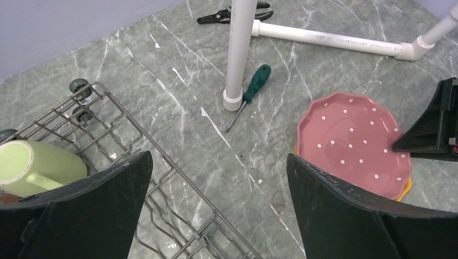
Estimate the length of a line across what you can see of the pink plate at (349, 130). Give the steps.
Actual size ≈ 19.0 cm
Edge pixels: (305, 113), (411, 166)
Size in the image = √((411 − 305)² + (166 − 113)²) = 119 px
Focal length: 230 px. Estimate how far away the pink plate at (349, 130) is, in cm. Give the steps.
Depth = focal length × actual size / size in the image = 230 × 19.0 / 119 = 36.7 cm
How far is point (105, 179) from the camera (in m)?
0.096
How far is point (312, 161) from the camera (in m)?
0.374
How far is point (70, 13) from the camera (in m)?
0.441
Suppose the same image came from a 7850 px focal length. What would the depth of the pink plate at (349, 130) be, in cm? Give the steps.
Depth = focal length × actual size / size in the image = 7850 × 19.0 / 119 = 1253.4 cm
